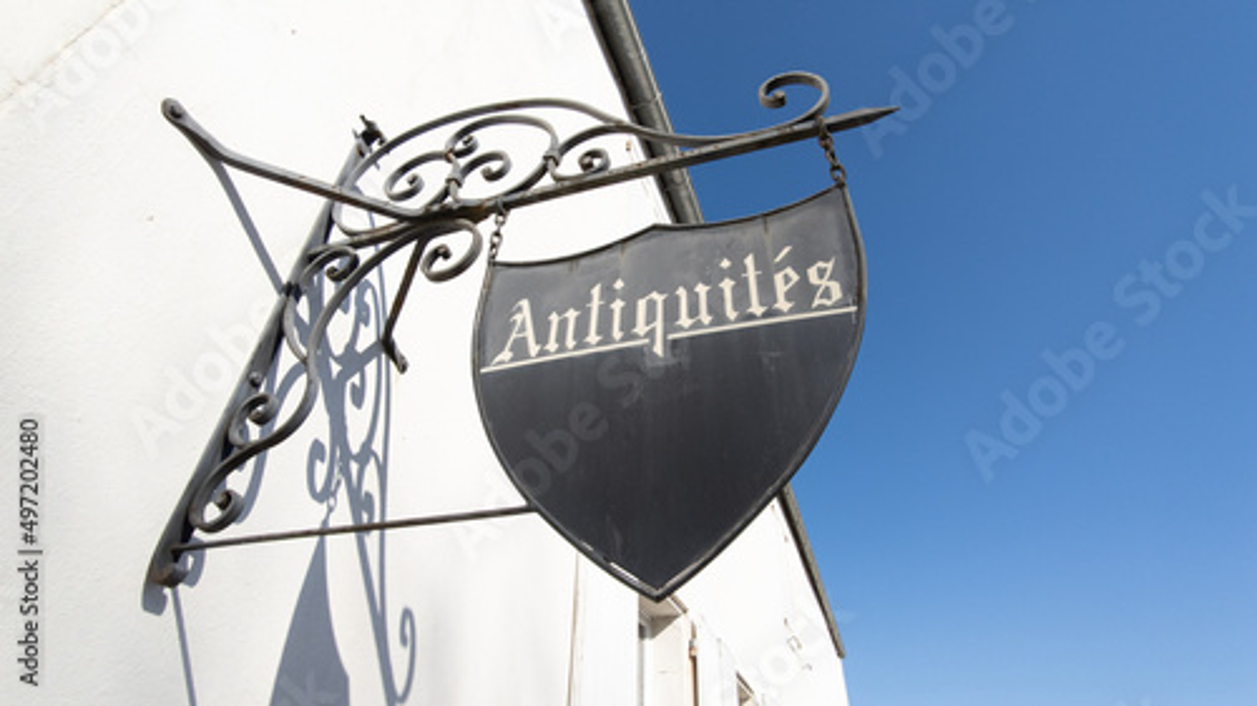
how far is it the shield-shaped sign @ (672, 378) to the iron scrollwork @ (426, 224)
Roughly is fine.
~0.52m
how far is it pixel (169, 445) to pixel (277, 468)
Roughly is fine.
~0.21m
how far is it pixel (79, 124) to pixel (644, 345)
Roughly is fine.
~0.83m
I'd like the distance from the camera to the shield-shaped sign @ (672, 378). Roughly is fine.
The depth is 1.03m.
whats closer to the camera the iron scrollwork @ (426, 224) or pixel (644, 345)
Pixel (644, 345) is closest.
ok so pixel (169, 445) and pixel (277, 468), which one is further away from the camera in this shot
I think pixel (277, 468).
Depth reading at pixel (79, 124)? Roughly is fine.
About 1.13m.
